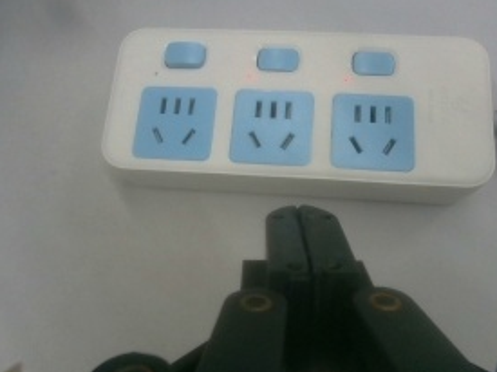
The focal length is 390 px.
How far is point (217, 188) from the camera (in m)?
0.184
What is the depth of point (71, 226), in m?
0.192
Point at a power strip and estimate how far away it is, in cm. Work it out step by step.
Position in the image: (338, 116)
Edge pixels: (111, 101), (492, 123)
Size in the image = √((492 - 111)² + (123 - 101)²) = 382 px
Actual size ≈ 16.3 cm
Distance from the camera = focal length · actual size / size in the image = 390 · 16.3 / 382 = 16.6 cm
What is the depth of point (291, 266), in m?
0.084
